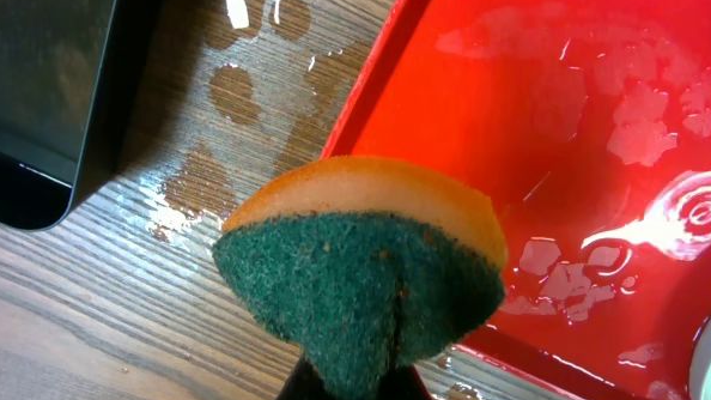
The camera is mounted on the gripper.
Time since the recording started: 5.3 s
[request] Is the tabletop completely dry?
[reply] No, it has wet spots.
[request] From this vantage point, how far off is the wet red tray at (550, 121) in m?
[reply] 0.184 meters
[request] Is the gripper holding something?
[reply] Yes, a sponge.
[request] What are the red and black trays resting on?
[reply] A wooden surface.
[request] Give the 3D distance separating the wooden table at (81, 337) and the black tray at (46, 86). In m, please.
[reply] 0.152 meters
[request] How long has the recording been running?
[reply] The recording has been running for 5.3 s.
